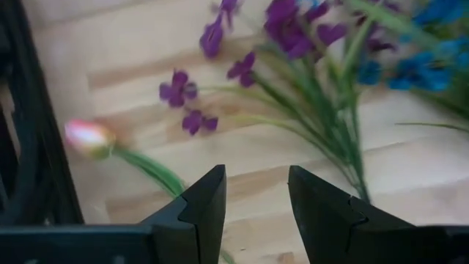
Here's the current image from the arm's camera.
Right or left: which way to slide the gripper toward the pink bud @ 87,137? Left.
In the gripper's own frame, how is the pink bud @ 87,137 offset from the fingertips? Left by 0.160 m, down by 0.028 m, forward by 0.124 m.
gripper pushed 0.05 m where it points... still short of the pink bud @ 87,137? Yep.
